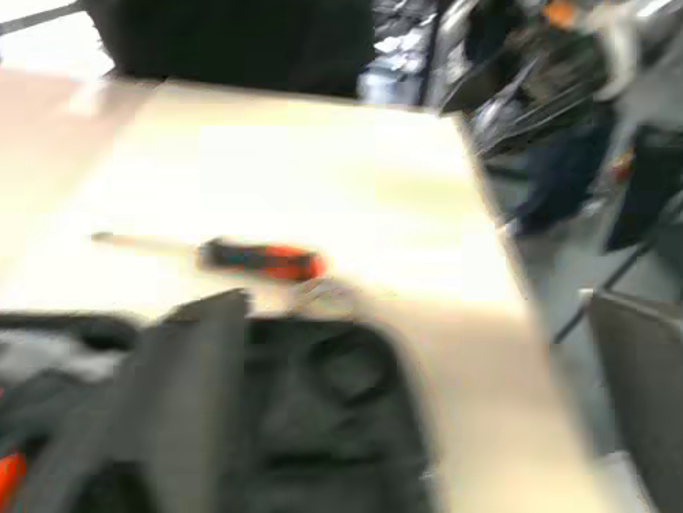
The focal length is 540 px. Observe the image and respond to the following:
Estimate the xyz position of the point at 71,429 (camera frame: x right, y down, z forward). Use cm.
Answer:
(-3.3, 2.1, 6.6)

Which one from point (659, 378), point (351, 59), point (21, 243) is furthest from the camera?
point (351, 59)

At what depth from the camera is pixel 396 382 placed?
0.305 meters

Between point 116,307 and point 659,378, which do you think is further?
point 116,307

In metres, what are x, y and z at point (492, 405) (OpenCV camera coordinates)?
(0.094, 0.093, 0.327)

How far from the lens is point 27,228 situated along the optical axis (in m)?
0.437

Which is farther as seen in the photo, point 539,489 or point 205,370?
point 539,489

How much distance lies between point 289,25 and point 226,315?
0.694 metres

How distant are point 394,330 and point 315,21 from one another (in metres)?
0.503

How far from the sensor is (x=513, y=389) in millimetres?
341

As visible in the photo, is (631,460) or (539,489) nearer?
(631,460)

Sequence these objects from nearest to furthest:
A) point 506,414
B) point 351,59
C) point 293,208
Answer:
point 506,414, point 293,208, point 351,59

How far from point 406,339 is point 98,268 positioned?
0.756ft

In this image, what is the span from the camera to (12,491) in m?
0.237

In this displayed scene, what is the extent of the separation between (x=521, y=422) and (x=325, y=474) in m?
0.130

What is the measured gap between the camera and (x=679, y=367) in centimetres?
7.1

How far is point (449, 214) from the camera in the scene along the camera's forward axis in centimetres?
51.4

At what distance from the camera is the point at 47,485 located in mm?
59

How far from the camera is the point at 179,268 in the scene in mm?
411

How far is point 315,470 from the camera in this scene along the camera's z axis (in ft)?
0.880

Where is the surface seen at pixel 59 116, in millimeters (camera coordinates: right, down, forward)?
(-310, -154, 616)

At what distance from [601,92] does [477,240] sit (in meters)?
0.189

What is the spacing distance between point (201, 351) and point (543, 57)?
32.1 centimetres
